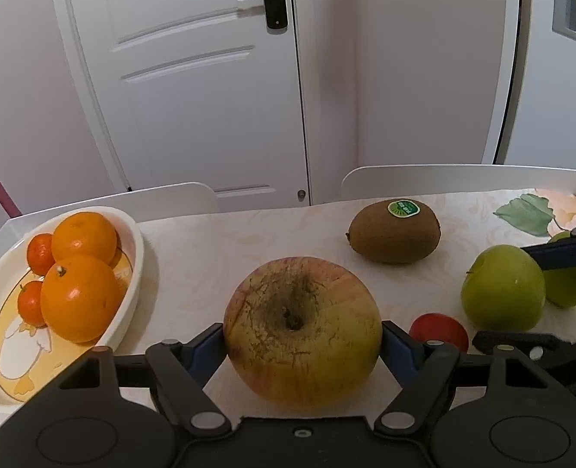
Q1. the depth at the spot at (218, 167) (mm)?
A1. It's 1219 mm away.

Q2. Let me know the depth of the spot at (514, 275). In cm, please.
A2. Somewhere near 14.0 cm.

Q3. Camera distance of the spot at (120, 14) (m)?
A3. Maybe 0.790 m.

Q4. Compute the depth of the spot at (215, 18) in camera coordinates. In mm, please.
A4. I'd say 842 mm.

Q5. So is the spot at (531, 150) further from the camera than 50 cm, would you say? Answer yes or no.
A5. no

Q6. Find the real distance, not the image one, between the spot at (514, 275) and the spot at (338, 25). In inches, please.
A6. That's roughly 39.2 in.

